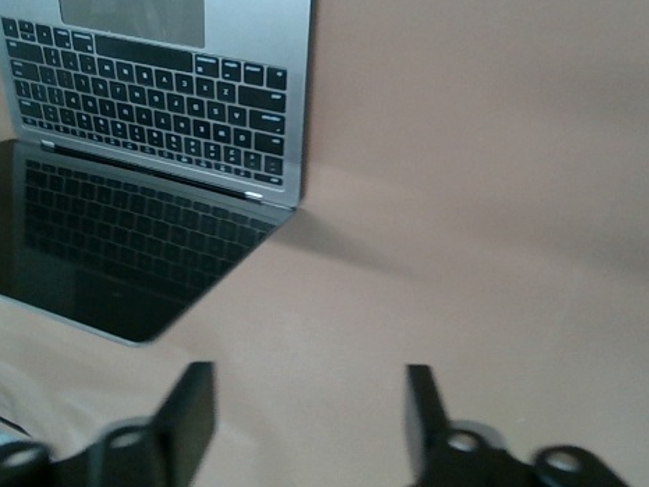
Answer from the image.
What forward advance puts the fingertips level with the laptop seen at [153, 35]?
Something like 28.4 centimetres.

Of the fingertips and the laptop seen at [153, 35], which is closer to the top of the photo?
The laptop seen at [153, 35] is nearer the top of the photo than the fingertips.

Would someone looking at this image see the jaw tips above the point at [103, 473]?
Yes.

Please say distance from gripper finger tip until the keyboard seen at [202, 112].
I'd put it at 32.8 centimetres.

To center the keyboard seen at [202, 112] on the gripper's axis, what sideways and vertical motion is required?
Shift 10.6 centimetres to the left and 9.4 centimetres up.

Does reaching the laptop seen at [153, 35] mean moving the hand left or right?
The laptop seen at [153, 35]? left.

